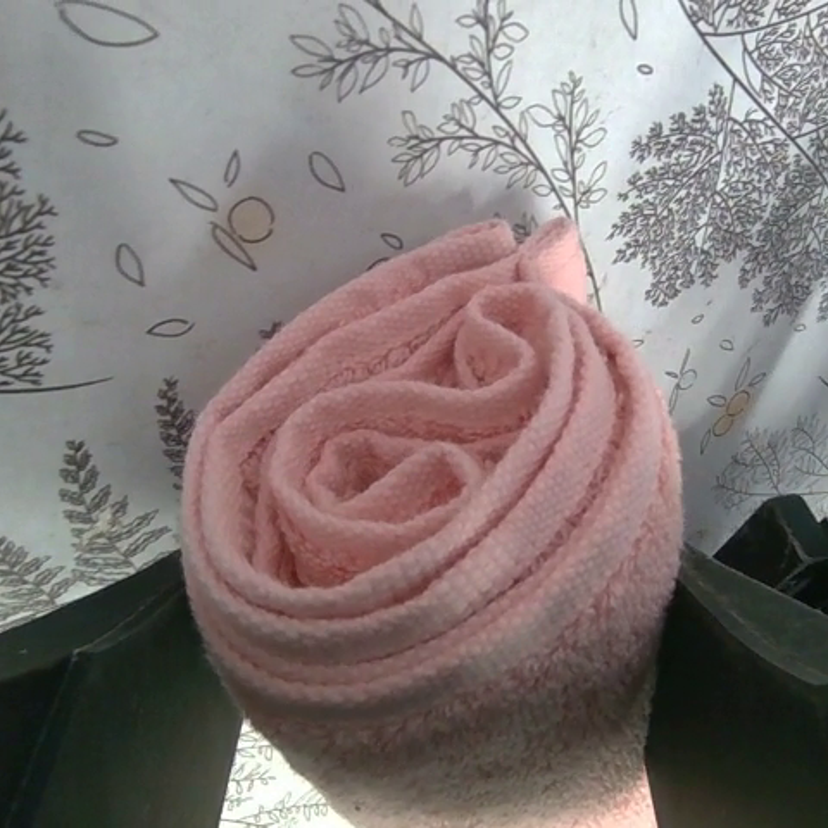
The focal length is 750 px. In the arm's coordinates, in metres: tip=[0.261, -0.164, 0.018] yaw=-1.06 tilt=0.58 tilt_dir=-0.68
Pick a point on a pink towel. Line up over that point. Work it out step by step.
Pink towel: pixel (435, 482)
Going straight down, the gripper lands at: (395, 465)
Error right in the picture ≈ -0.017 m, after correcting for the viewing angle (in raw pixels, the point is right of the landing spot)
Error up in the picture ≈ 0.042 m, after correcting for the viewing angle (in raw pixels, the point is below the landing spot)
Picture right, in the arm's axes = (cos(yaw), sin(yaw)) = (cos(-1.06), sin(-1.06)) = (0.489, -0.872)
Picture up, in the arm's axes = (-sin(yaw), cos(yaw)) = (0.872, 0.489)
Move = error right * picture right + error up * picture up = -0.017 * (0.489, -0.872) + 0.042 * (0.872, 0.489) = (0.028, 0.035) m
New position = tip + move = (0.261, -0.164) + (0.028, 0.035) = (0.289, -0.129) m
Distance to move = sqrt(0.028^2 + 0.035^2) = 0.045 m
Lined up already (within 0.02 m)? 0.045 >= 0.02, so no
